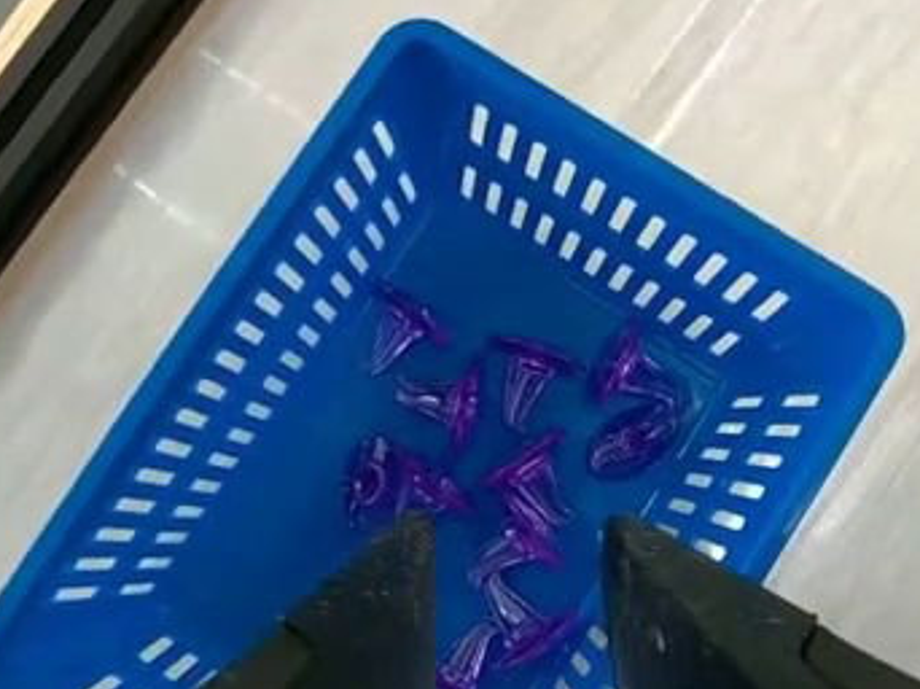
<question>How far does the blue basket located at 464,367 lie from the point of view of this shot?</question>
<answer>The camera is 21.2cm from the blue basket located at 464,367.</answer>
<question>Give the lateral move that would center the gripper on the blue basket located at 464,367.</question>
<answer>0.6cm to the left, roughly.</answer>
